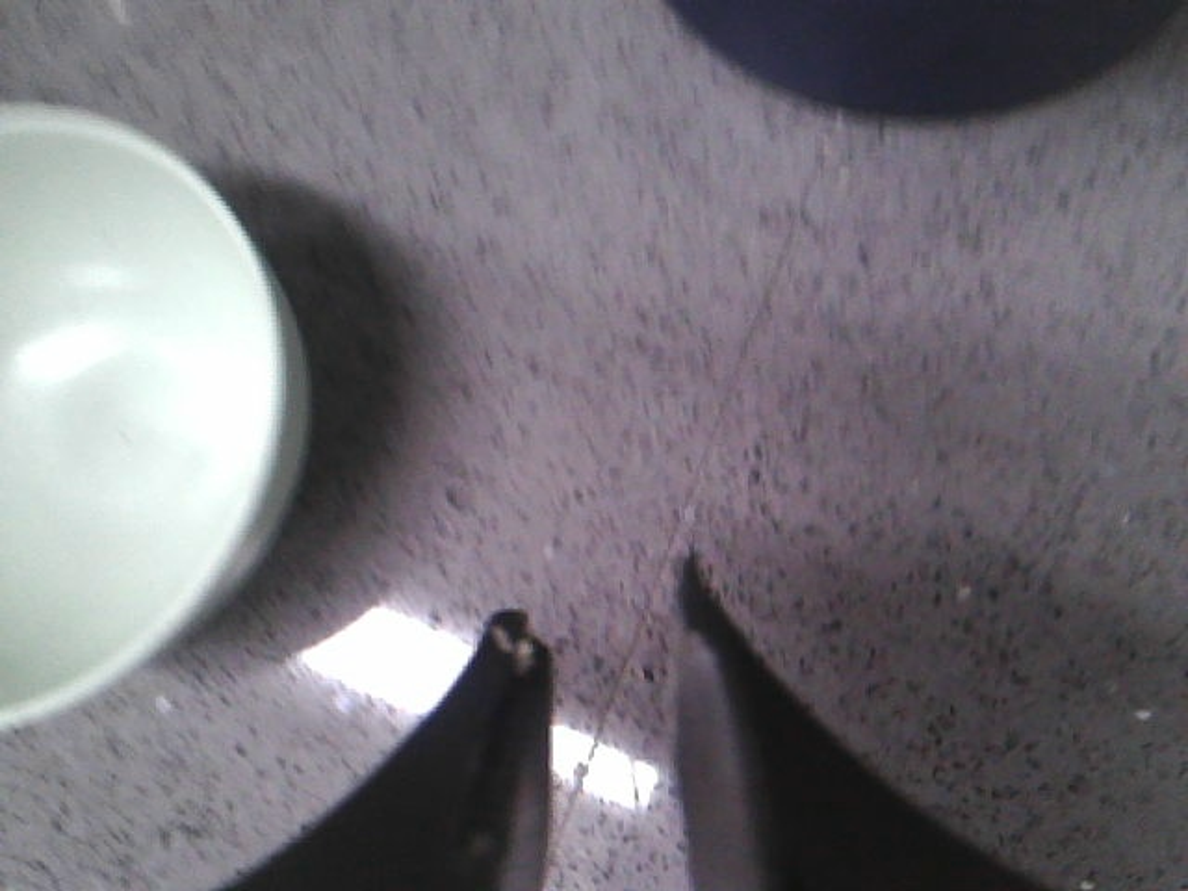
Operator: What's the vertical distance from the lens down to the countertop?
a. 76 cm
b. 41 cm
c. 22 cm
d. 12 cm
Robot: c
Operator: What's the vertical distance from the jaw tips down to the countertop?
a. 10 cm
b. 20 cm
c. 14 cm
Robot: a
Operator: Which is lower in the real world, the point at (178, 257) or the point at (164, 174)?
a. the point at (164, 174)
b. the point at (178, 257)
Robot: b
